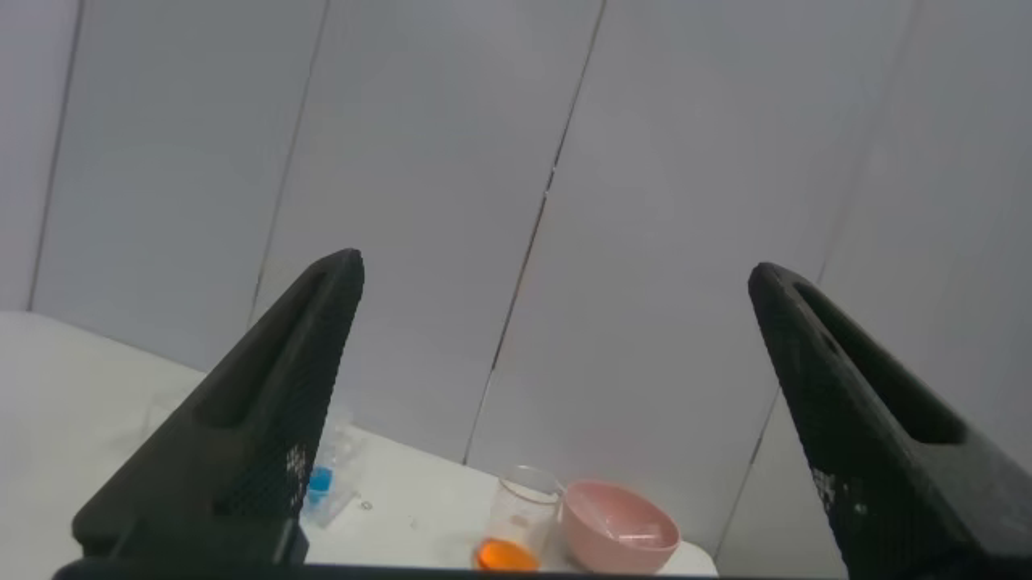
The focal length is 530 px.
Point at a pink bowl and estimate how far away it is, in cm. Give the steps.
Pixel: (600, 501)
Edges: (562, 522), (679, 535)
Size in pixels = sqrt((679 - 562)^2 + (535 - 522)^2) = 118 px
Real size ≈ 14.9 cm
Distance = focal length * real size / size in pixels = 530 * 14.9 / 118 = 66.9 cm
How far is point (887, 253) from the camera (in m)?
0.704
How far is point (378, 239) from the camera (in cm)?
79.7
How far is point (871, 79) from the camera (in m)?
0.685
